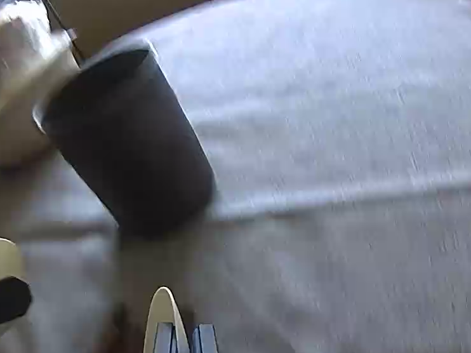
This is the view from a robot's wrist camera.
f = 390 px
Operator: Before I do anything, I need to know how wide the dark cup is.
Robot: 2.8 inches
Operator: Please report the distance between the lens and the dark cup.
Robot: 7.5 inches
